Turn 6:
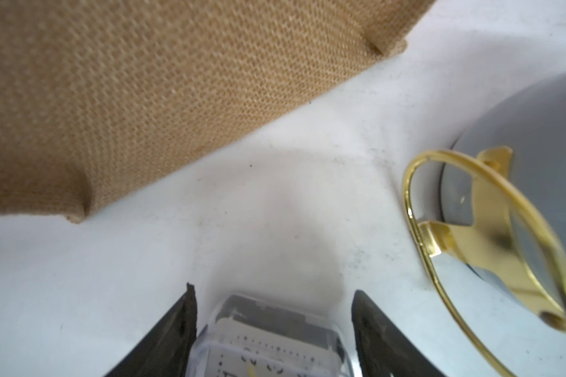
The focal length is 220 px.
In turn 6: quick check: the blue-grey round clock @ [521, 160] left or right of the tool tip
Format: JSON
{"estimate": "right"}
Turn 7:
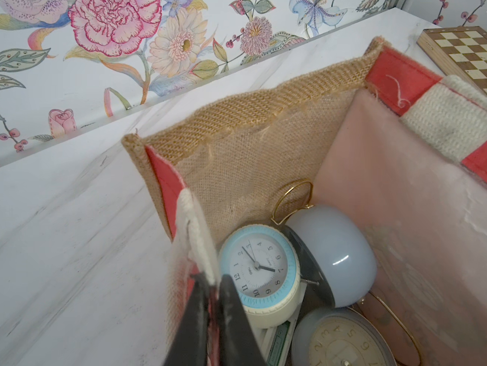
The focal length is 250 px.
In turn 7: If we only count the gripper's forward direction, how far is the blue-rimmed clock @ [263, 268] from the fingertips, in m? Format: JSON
{"estimate_m": 0.106}
